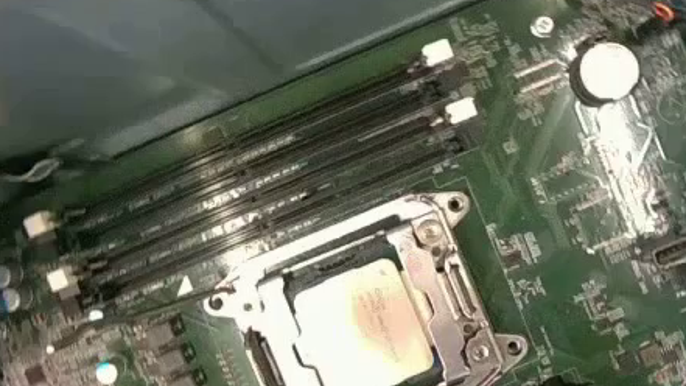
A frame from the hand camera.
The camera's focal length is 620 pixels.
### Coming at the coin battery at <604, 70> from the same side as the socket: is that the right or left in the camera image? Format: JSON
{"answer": "left"}

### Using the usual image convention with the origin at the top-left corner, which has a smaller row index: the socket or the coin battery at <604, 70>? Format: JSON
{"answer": "the coin battery"}

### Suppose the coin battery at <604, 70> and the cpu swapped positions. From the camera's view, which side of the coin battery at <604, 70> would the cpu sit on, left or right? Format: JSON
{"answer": "right"}

